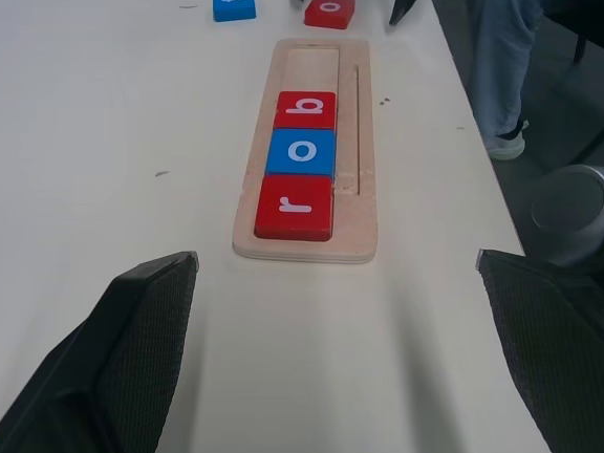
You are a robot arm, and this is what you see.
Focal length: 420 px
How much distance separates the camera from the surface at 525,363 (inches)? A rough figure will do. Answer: Estimated at 3 inches.
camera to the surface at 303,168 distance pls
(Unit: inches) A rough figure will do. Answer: Roughly 7 inches.
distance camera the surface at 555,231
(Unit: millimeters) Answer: Looks like 335 millimeters.
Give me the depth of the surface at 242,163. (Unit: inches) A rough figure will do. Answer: Somewhere near 8 inches.
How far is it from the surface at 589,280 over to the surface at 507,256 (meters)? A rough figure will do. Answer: About 0.02 meters apart.
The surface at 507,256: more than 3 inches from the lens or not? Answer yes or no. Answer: yes
